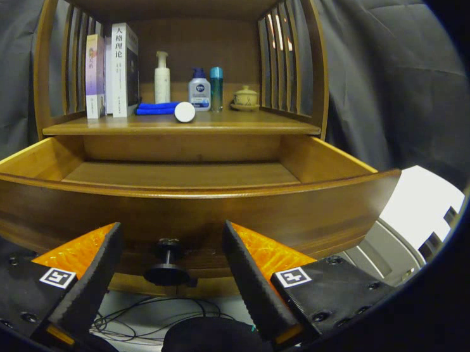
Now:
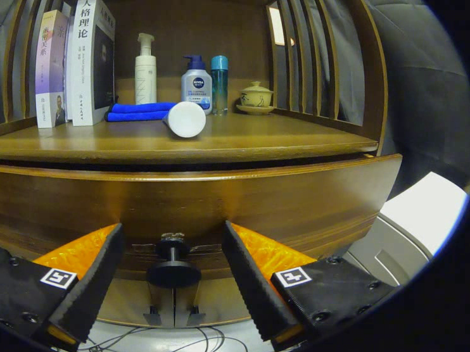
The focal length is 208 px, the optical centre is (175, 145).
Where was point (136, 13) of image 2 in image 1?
[154, 30]
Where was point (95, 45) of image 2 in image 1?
[127, 62]
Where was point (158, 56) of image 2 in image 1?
[171, 67]
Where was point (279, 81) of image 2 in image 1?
[265, 84]
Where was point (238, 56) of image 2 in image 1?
[234, 64]
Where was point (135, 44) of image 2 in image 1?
[153, 57]
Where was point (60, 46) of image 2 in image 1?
[101, 61]
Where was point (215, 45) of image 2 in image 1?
[215, 56]
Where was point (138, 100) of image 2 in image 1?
[157, 100]
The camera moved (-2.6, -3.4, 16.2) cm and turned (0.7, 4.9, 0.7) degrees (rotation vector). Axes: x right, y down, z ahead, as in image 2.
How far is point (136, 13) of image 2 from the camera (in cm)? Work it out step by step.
Same point in image 1: (154, 30)
Lens distortion: too large to triangulate
Depth by eye ≈ 42.7 cm
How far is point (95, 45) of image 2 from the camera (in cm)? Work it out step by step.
Same point in image 1: (127, 62)
Lens distortion: too large to triangulate
Depth by eye ≈ 29.0 cm
